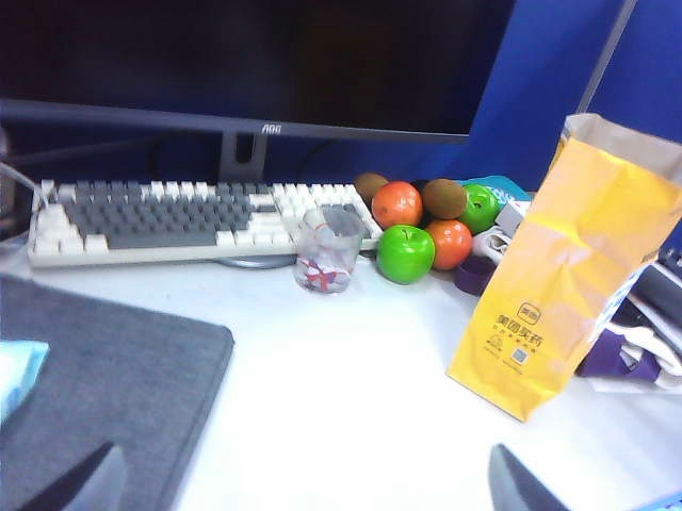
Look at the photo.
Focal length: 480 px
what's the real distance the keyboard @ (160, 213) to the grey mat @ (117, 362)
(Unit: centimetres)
23.8
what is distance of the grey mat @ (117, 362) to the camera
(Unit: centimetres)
42.9
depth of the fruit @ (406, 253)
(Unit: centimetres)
64.7
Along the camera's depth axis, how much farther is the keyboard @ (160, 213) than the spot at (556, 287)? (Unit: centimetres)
17.5
